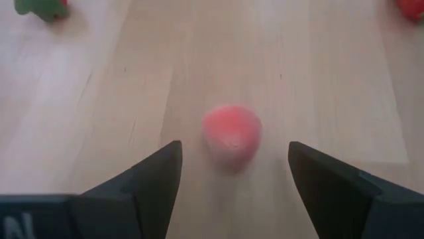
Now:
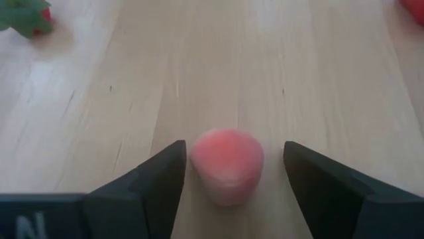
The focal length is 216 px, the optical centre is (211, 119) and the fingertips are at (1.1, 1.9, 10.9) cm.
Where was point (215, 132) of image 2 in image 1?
[222, 107]
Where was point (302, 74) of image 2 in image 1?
[298, 62]
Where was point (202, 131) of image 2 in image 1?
[208, 108]
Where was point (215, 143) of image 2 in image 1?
[221, 117]
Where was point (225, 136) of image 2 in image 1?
[230, 111]
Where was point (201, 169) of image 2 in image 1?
[209, 137]
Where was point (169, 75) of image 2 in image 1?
[177, 60]
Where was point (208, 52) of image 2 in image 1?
[213, 40]
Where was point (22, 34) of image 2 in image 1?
[41, 18]
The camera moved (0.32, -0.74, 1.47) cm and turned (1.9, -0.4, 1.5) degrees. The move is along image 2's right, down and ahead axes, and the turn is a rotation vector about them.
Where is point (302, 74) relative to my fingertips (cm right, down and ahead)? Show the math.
Match in image 1: (298, 62)
Lens distortion: small
Without the rotation = (298, 62) rotated by (-1.9, 0.4, -1.5) degrees = (298, 67)
Parallax in y = 67 - 74 = -7 px, too small to triangulate
Estimated depth ≈ 13.2 cm
Right of the camera = (x - centre x) × depth / focal length = (302 - 211) × 13.2 / 216 = 5.6 cm
Down from the camera = (y - centre y) × depth / focal length = (74 - 119) × 13.2 / 216 = -2.8 cm
From the fingertips = (right, down, depth) - fingertips = (5.6, -2.8, 13.2) - (1.1, 1.9, 10.9) = (4.5, -4.7, 2.3) cm
Between the fingers? no
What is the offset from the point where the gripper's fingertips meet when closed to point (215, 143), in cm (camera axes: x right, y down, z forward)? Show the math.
Match in image 1: (221, 117)
Lens distortion: small
Without the rotation = (221, 117) rotated by (-1.9, 0.4, -1.5) degrees = (223, 124)
Parallax in y = 124 - 143 = -19 px
Pixels from centre = 124 - 119 = 5 px
Depth = (focal length × move down - pixels from centre × move ahead) / parallax = (216 × (-0.74) - 5 × 1.47) / (-19) = (-159.84 - 7.35) / (-19) = -167.19 / (-19) = 8.8 cm
Right of the camera = (x - centre x) × depth / focal length = (215 - 211) × 8.8 / 216 = 0.2 cm
Down from the camera = (y - centre y) × depth / focal length = (143 - 119) × 8.8 / 216 = 1.0 cm
From the fingertips = (right, down, depth) - fingertips = (0.2, 1.0, 8.8) - (1.1, 1.9, 10.9) = (-0.9, -0.9, -2.1) cm
Between the fingers? maybe
